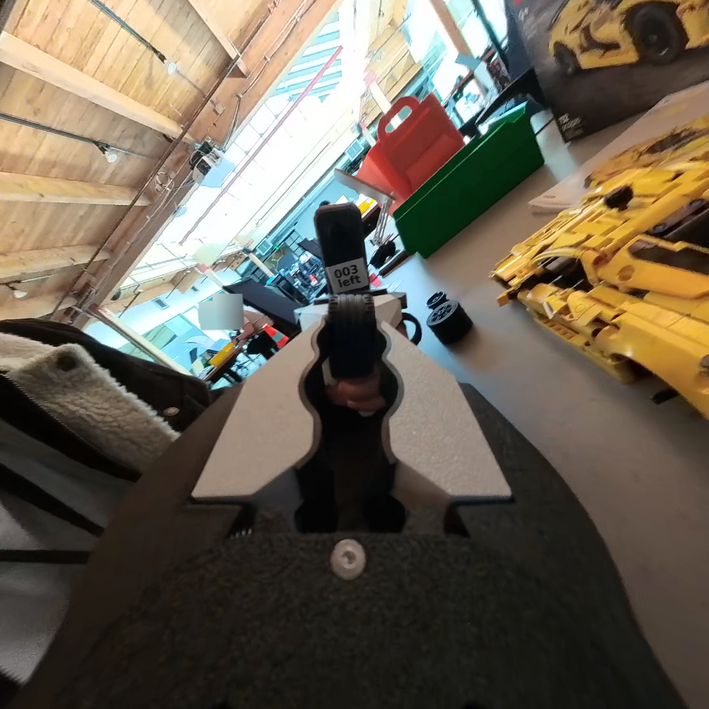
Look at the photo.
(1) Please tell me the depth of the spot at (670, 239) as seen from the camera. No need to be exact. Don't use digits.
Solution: Six inches.
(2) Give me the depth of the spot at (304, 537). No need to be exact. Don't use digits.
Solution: Two inches.
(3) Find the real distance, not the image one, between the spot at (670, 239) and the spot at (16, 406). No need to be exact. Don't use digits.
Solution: Eighteen inches.
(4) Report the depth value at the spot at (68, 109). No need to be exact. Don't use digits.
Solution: One hundred eighteen inches.
